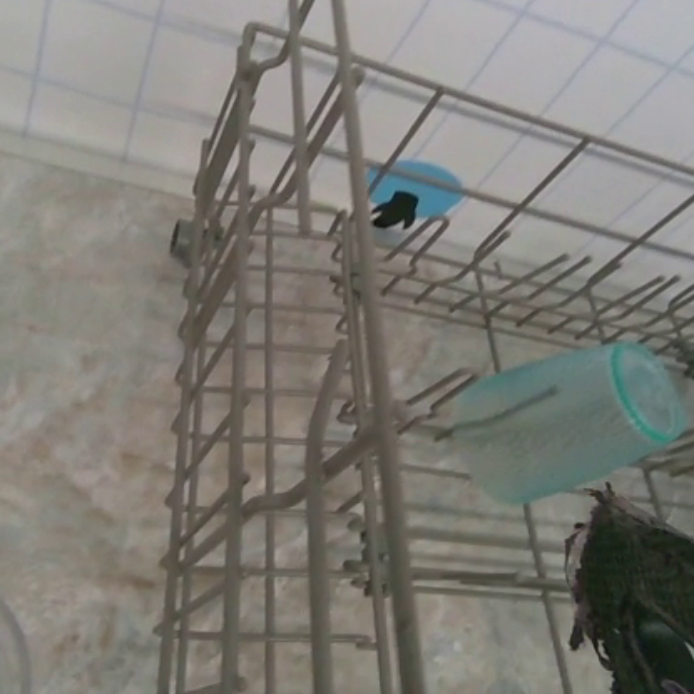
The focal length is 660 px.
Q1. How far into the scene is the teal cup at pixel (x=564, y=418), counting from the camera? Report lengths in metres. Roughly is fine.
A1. Approximately 0.33 m.

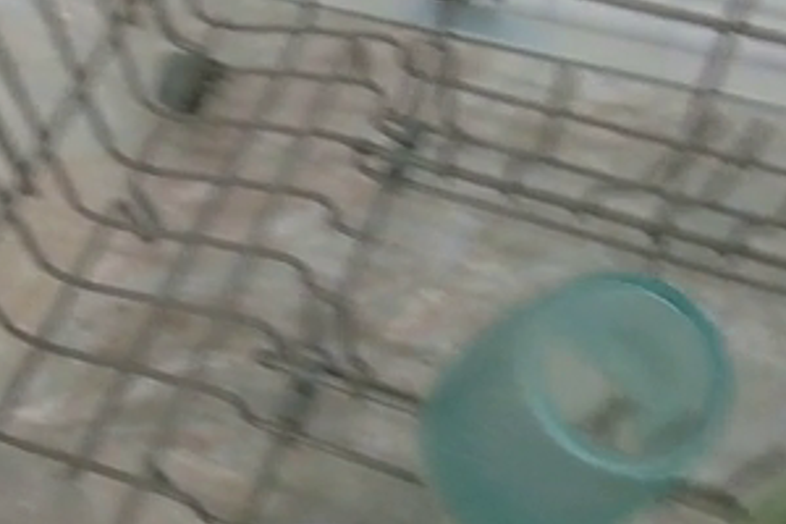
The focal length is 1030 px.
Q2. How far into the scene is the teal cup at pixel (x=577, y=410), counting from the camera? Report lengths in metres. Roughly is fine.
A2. Approximately 0.25 m.

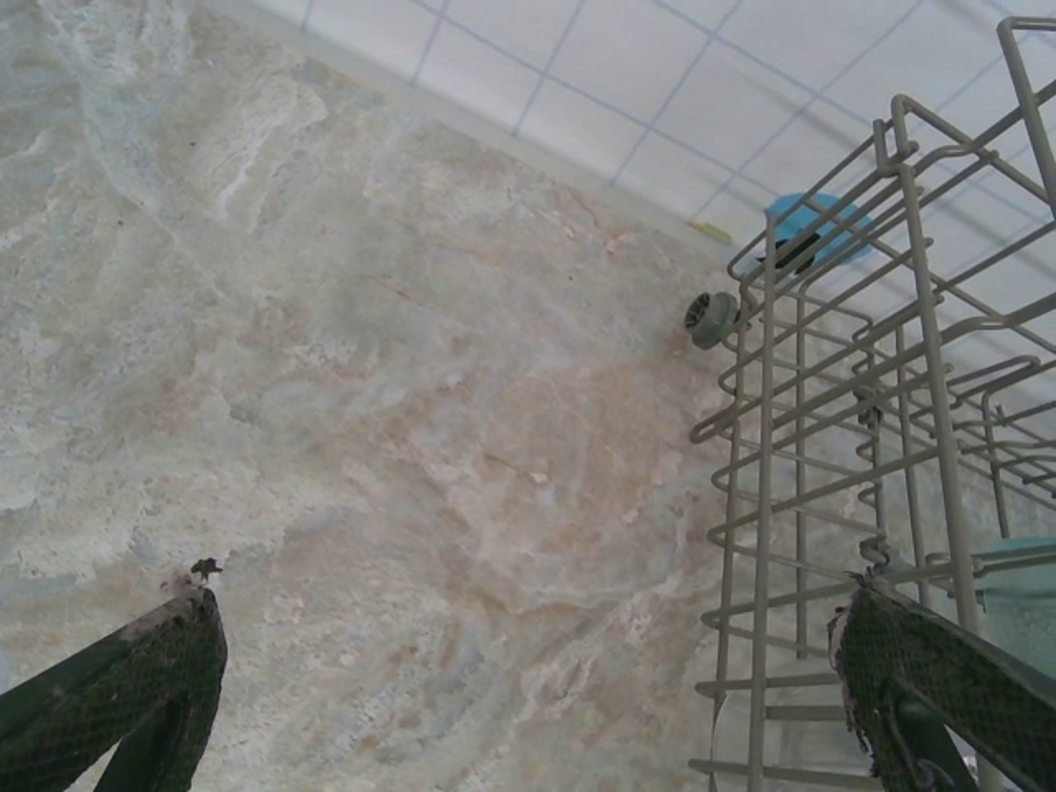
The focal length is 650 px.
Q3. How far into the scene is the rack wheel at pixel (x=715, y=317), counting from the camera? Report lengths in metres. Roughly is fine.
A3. Approximately 0.38 m.

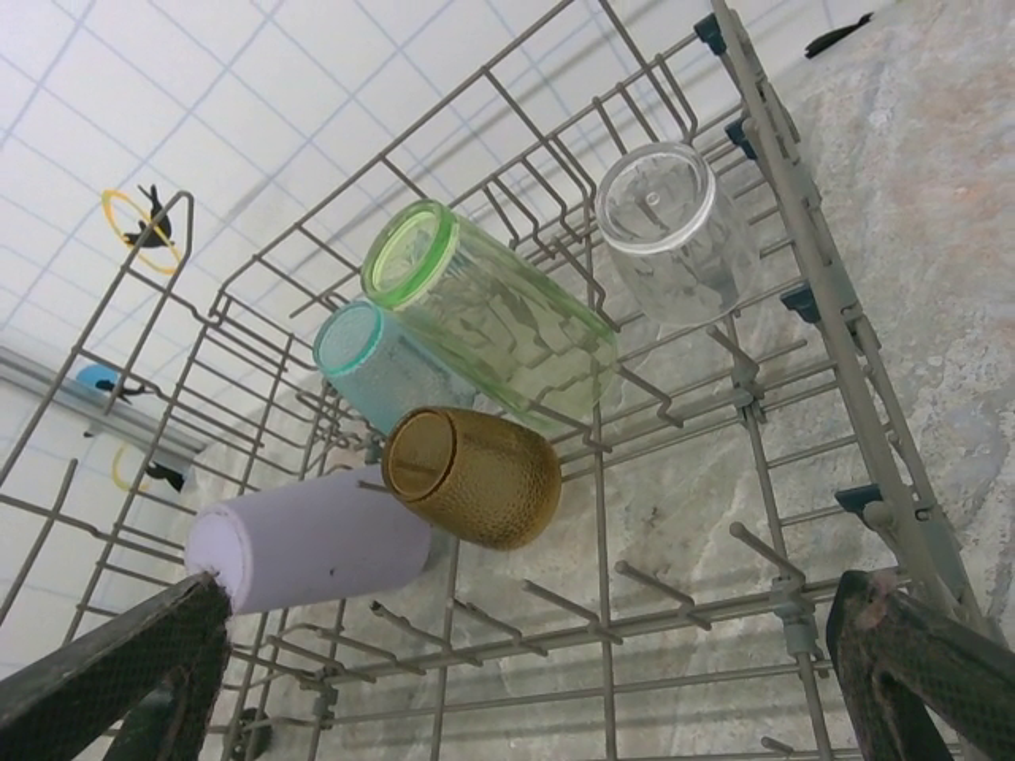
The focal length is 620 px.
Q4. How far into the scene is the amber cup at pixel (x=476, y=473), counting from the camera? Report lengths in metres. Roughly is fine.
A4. Approximately 0.30 m.

